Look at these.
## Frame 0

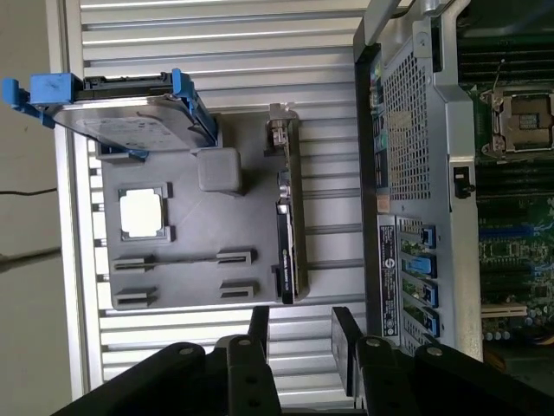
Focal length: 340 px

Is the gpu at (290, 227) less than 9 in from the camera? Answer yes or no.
No
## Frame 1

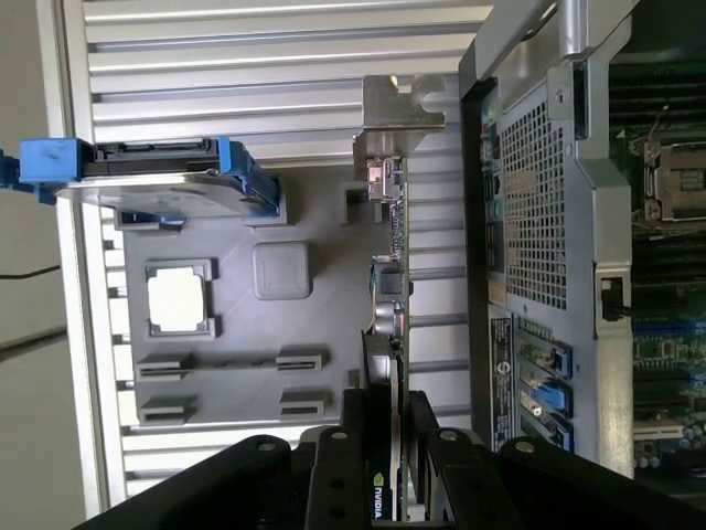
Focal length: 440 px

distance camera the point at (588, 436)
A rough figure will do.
8 in
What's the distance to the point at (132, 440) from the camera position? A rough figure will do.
15 in
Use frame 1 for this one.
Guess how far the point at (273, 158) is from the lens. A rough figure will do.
14 in
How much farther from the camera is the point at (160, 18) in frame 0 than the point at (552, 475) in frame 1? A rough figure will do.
11 in
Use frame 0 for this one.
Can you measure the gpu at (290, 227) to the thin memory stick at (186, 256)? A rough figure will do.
5 in
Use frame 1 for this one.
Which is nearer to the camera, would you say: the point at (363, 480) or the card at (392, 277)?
The point at (363, 480)
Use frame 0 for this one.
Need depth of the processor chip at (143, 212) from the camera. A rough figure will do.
14 in
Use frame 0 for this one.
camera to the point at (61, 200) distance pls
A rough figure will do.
15 in
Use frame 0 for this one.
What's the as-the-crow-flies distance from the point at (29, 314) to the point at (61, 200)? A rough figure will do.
44 in
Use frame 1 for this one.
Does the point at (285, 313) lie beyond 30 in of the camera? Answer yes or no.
No
